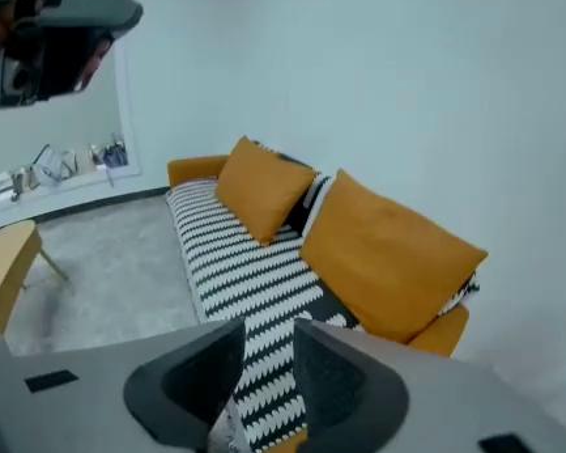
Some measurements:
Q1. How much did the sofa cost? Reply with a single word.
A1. Unknown

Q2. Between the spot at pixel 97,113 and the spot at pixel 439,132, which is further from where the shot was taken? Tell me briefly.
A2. The spot at pixel 97,113.

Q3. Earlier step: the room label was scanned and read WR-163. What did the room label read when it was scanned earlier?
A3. The room label read WR-163.

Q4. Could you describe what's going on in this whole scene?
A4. A robot's gripper is in the foreground, facing a sofa set against a pale wall. The sofa has a black and white patterned seat and several cushions, and the floor is grey. On the left are part of a yellowish piece of furniture with legs and a white-framed opening or mirror with assorted items along its bottom.

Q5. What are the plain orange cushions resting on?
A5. They are resting on the sofa with the black and white patterned seat.

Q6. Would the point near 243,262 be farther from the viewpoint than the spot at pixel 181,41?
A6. No

